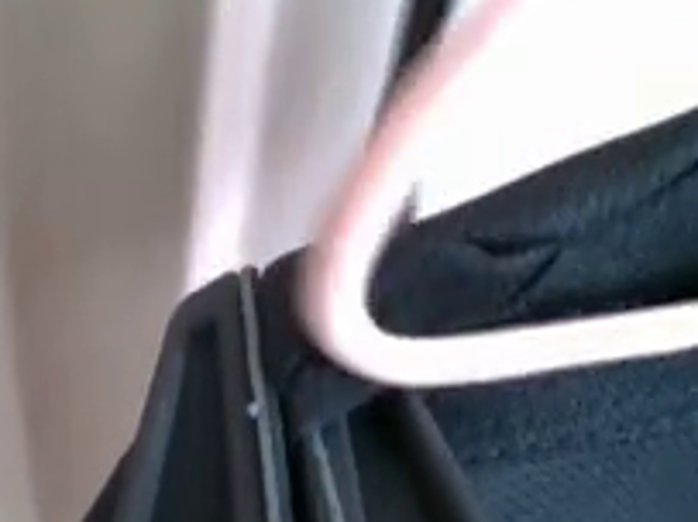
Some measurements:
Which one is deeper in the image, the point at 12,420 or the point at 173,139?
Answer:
The point at 12,420.
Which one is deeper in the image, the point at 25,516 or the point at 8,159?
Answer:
The point at 25,516.
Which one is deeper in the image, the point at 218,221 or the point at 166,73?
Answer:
The point at 218,221.
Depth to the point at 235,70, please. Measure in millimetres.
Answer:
655 mm.
